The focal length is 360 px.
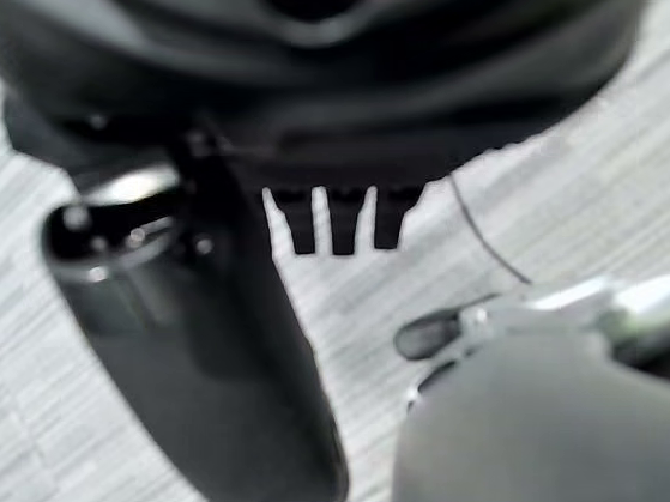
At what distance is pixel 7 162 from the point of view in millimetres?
793

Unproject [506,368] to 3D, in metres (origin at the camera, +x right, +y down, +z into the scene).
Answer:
(0.060, 0.041, 0.127)

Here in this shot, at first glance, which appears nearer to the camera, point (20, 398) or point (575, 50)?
point (575, 50)

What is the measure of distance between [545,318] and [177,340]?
0.16 metres

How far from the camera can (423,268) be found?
640 millimetres

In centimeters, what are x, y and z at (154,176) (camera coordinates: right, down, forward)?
(-3.7, -1.5, 7.3)

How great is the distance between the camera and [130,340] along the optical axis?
3.23 inches

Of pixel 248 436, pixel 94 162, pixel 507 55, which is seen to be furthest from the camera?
pixel 248 436

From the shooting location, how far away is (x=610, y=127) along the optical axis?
65.1 centimetres

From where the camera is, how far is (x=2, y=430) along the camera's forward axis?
0.74 m

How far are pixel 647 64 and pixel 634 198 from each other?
241mm

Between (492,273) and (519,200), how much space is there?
5.87 inches

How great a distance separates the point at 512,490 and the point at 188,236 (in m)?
0.10

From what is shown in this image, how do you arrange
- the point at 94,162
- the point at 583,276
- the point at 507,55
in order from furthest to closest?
the point at 583,276 > the point at 94,162 > the point at 507,55

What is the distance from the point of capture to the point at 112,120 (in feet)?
0.22

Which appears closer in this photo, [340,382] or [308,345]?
[308,345]

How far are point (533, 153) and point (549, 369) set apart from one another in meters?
0.66

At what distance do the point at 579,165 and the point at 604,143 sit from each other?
0.06 meters

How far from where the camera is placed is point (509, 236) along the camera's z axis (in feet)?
2.17

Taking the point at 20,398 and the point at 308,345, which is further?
the point at 20,398

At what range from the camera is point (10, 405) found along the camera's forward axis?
0.74m

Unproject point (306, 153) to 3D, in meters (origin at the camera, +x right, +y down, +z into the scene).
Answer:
(-0.005, -0.017, 0.065)

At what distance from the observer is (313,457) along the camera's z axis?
0.11 meters
